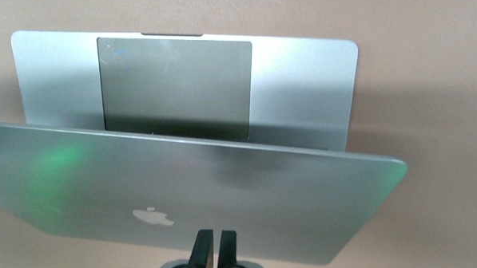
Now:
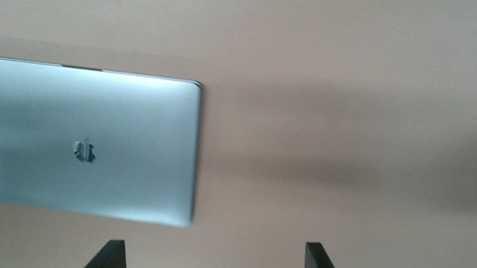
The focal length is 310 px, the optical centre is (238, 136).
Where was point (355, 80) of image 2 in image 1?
out of view
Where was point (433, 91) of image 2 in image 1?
out of view
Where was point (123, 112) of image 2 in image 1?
[233, 99]
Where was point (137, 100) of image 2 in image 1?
[256, 77]
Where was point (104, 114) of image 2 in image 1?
[204, 103]
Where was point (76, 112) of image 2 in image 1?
[163, 103]
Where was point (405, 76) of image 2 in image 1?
out of view
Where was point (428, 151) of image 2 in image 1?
out of view
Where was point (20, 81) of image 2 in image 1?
[84, 64]
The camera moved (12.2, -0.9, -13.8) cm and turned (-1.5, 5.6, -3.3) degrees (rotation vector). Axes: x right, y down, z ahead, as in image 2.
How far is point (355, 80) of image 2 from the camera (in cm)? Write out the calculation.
In image 1: out of view, so can't triangulate
Depth by eye ≈ 38.4 cm
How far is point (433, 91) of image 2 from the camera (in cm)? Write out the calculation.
In image 1: out of view, so can't triangulate
Depth by eye ≈ 38.4 cm
